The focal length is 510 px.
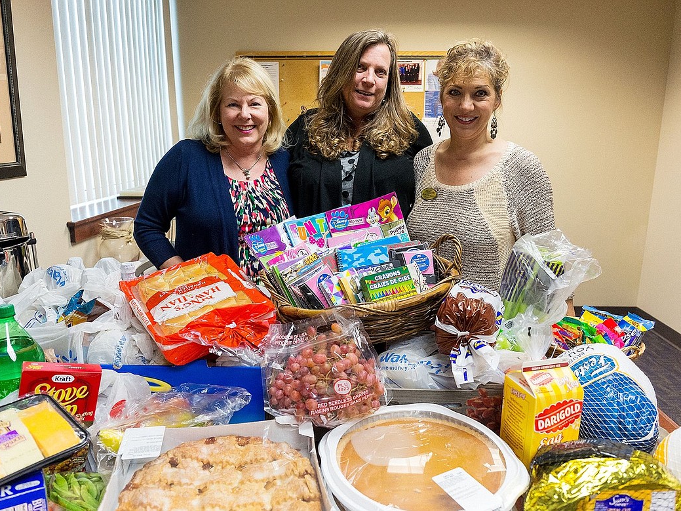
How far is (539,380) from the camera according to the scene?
2.61 ft

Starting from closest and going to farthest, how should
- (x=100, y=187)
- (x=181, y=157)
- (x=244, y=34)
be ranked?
1. (x=181, y=157)
2. (x=100, y=187)
3. (x=244, y=34)

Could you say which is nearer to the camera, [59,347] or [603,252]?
[59,347]

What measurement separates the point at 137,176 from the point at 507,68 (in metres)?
3.27

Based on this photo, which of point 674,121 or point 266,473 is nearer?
point 266,473

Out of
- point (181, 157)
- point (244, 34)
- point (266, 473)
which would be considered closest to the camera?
point (266, 473)

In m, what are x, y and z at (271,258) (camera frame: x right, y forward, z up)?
(-0.16, 1.17, -0.01)

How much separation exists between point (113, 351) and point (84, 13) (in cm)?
288

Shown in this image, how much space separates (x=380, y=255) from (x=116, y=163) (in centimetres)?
307

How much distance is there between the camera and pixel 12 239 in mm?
1346

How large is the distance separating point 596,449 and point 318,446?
1.51ft

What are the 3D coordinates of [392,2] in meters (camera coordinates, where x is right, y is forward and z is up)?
(0.41, 4.00, 1.98)

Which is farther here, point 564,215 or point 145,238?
point 564,215

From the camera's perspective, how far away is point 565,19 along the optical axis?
3989 mm

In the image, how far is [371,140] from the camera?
1727 millimetres

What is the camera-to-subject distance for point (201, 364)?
39.7 inches

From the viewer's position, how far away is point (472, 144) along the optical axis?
64.5 inches

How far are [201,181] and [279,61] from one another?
276cm

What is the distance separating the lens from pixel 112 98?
3.48 m

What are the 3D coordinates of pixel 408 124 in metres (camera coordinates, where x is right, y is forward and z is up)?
(0.24, 1.82, 0.46)

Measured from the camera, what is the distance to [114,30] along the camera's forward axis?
3474mm

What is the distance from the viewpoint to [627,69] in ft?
13.3

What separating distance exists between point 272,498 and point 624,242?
4.45 meters
